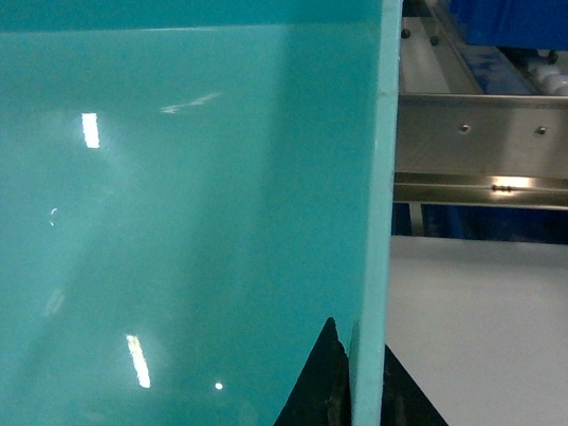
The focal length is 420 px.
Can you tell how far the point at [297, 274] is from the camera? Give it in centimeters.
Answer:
About 17.2 centimeters from the camera.
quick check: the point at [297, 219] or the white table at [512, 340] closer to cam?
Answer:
The point at [297, 219].
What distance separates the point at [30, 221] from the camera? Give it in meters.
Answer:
0.206 meters or so.
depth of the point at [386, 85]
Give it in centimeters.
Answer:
Approximately 8.2 centimeters.
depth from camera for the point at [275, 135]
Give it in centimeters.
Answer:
Close to 19.0 centimeters.
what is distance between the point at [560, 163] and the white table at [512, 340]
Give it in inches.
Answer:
I'd say 6.4 inches.
